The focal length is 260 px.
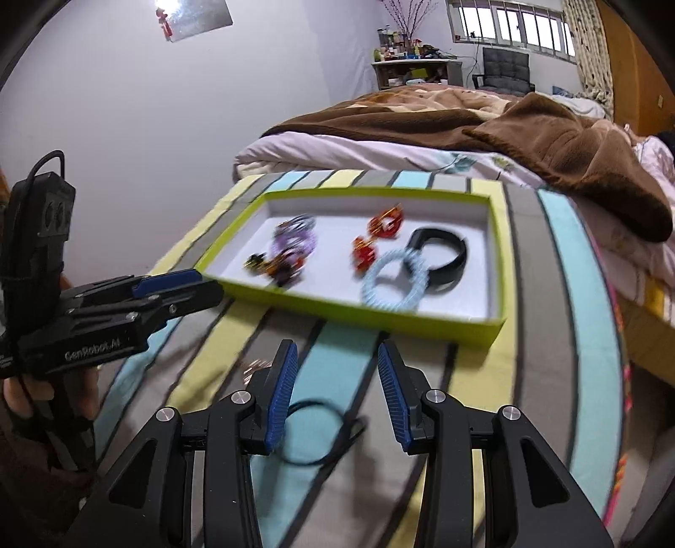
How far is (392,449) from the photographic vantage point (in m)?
0.130

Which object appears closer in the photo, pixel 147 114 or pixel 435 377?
pixel 435 377

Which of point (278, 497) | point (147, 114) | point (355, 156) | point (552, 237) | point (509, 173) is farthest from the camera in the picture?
point (147, 114)

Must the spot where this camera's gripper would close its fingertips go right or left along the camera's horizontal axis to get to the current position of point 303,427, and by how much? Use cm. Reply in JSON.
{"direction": "left", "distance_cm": 2.2}

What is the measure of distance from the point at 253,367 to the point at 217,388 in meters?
0.037

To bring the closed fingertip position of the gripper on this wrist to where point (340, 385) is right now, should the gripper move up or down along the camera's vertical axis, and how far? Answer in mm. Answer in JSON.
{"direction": "down", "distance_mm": 33}

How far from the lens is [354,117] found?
0.638 m

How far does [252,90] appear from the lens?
3.756 feet

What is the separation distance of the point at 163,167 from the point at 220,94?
1.643ft

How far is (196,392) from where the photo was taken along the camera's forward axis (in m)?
0.183

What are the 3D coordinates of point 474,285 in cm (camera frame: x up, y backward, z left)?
(-0.2, -19.3, -11.5)

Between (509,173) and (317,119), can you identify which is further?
(317,119)

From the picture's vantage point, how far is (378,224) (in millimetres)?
258

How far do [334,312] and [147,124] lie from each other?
1.340 meters

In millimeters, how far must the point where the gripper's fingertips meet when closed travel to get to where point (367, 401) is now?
52

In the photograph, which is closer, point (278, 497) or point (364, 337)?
point (278, 497)

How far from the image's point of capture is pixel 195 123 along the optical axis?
3.285ft

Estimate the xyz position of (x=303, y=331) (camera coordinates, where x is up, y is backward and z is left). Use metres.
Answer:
(-0.039, -0.205, 0.026)

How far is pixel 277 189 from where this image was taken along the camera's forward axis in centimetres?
39.0

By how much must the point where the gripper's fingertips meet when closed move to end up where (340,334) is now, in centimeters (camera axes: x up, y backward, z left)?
(-0.3, -6.6, -0.3)

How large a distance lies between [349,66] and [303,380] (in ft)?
7.609

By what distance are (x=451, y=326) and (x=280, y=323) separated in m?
0.136

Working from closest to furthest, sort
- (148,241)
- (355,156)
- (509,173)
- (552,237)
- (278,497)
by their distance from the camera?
1. (278,497)
2. (552,237)
3. (509,173)
4. (355,156)
5. (148,241)

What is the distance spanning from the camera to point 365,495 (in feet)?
0.369

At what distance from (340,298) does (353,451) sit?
0.122 m

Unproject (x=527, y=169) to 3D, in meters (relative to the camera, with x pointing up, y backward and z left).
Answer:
(0.218, -0.358, -0.368)

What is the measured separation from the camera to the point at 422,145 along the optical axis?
53.8cm
